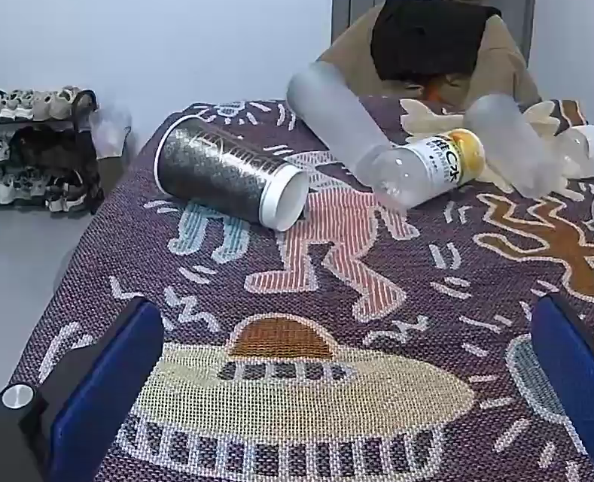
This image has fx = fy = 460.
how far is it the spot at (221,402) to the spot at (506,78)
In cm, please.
96.7
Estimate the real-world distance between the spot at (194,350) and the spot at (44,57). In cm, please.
196.8
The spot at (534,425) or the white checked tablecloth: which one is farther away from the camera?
Not in this picture.
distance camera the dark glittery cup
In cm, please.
41.4
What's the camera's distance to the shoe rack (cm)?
177.0
